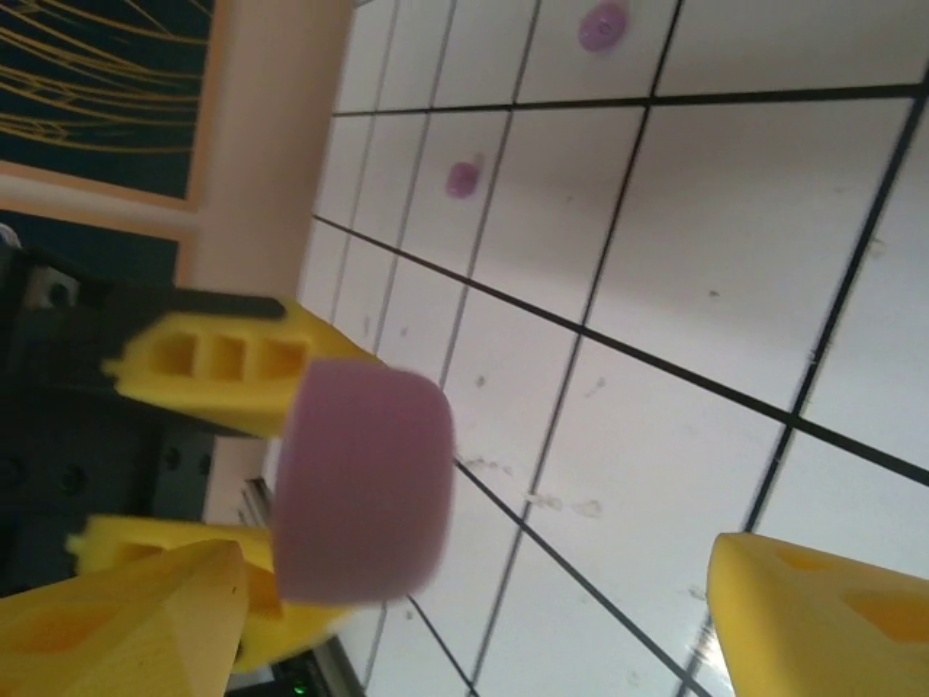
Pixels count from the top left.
**Move the end effector until it points at the lilac earbud seen at (604, 22) — how far in each direction, sideways and vertical?**
Adjust 0.059m to the right and 0.091m up.

**Report the distance the lilac earbud seen at (604, 22) lies ahead of the fingertips along the gripper's heading.**
Around 0.222m forward.

